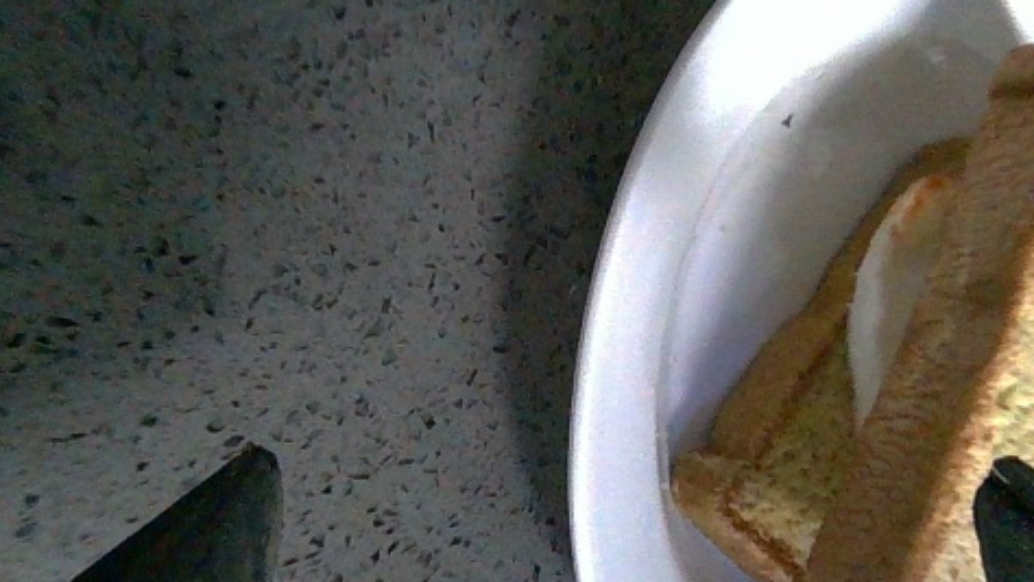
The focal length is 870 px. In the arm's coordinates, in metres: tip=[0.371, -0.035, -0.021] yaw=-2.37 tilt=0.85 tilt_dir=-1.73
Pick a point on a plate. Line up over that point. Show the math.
Plate: pixel (616, 417)
Spot straight below the gripper: (377, 410)
Error right in the picture ≈ 0.028 m
Error up in the picture ≈ -0.001 m
Picture right, in the arm's axes = (cos(yaw), sin(yaw)) = (cos(-2.37), sin(-2.37)) = (-0.717, -0.697)
Picture up, in the arm's axes = (-sin(yaw), cos(yaw)) = (0.697, -0.717)
Move = error right * picture right + error up * picture up = 0.028 * (-0.717, -0.697) + (-0.001) * (0.697, -0.717) = (-0.021, -0.019) m
Target = tip + move = (0.371, -0.035) + (-0.021, -0.019) = (0.350, -0.054) m
Length of the move = sqrt((-0.021)^2 + (-0.019)^2) = 0.028 m
Lined up to begin with (within 0.02 m)? 0.028 >= 0.02, so no
